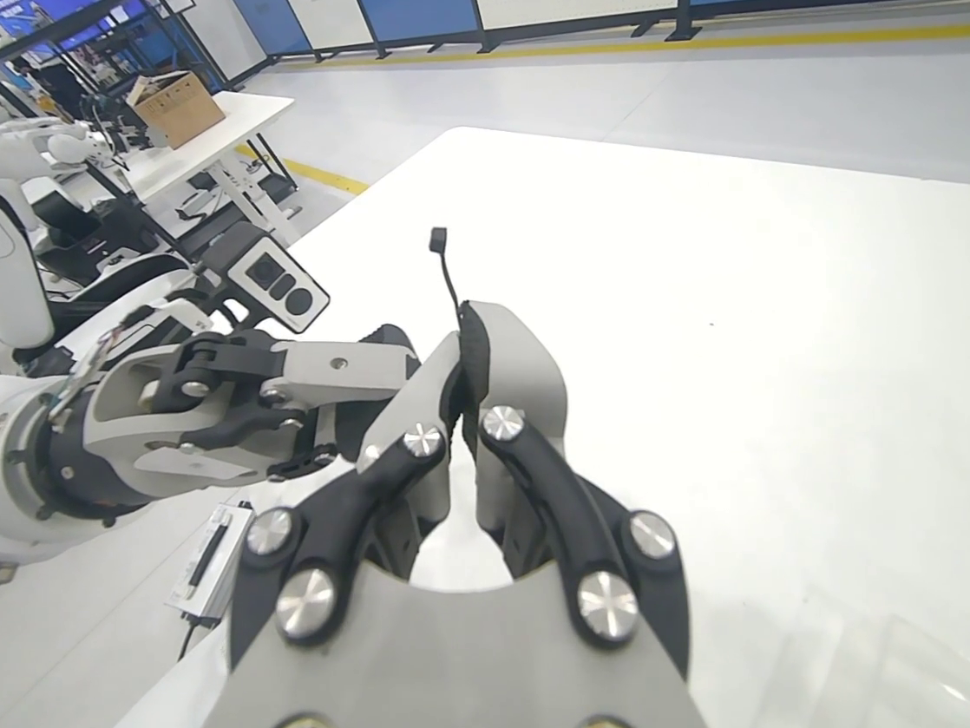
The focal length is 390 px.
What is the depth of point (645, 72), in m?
1.910
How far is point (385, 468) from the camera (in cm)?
7.8
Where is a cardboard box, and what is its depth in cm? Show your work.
Pixel: (173, 104)
Edge pixels: (145, 123), (201, 83)
Apparent size = √((201 − 145)² + (123 − 83)²) = 69 px
True size ≈ 22.6 cm
Distance = focal length × true size ÷ apparent size = 390 × 22.6 ÷ 69 = 127.7 cm
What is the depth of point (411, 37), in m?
3.109
